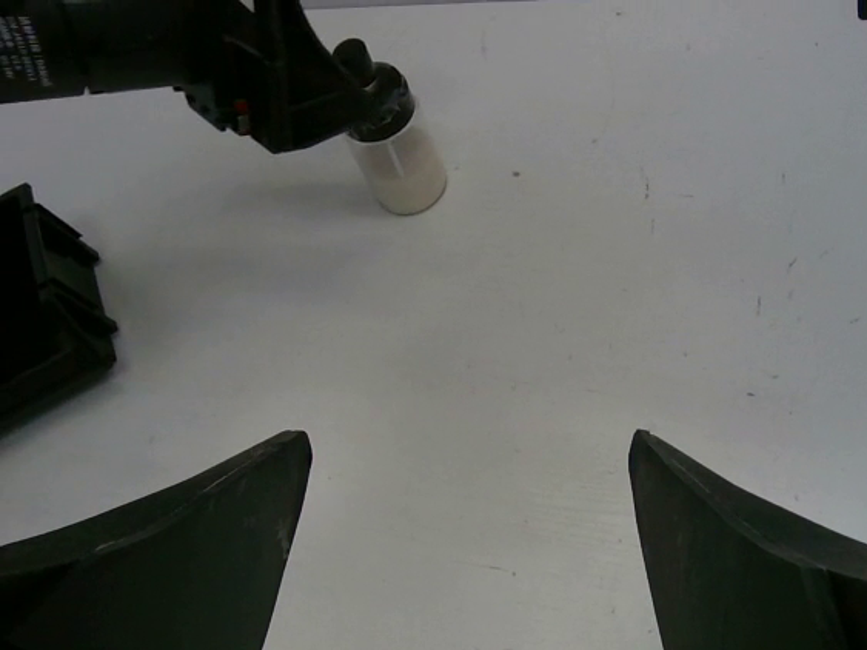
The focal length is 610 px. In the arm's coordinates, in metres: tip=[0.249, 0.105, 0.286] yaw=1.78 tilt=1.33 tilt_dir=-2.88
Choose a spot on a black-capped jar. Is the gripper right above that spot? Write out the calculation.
Black-capped jar: pixel (398, 154)
Where the gripper would land: (563, 578)
Offset right in the picture ≈ -0.106 m
Offset up in the picture ≈ 0.303 m
Picture right, in the arm's axes = (cos(yaw), sin(yaw)) = (cos(1.78), sin(1.78)) = (-0.208, 0.978)
Picture up, in the arm's axes = (-sin(yaw), cos(yaw)) = (-0.978, -0.208)
Move = offset right × picture right + offset up × picture up = -0.106 × (-0.208, 0.978) + 0.303 × (-0.978, -0.208) = (-0.274, -0.167) m
New position = tip + move = (0.249, 0.105) + (-0.274, -0.167) = (-0.025, -0.062) m
Distance to move = √((-0.274)² + (-0.167)²) = 0.321 m
Lined up (within 0.02 m)? 0.321 ≥ 0.02, so no
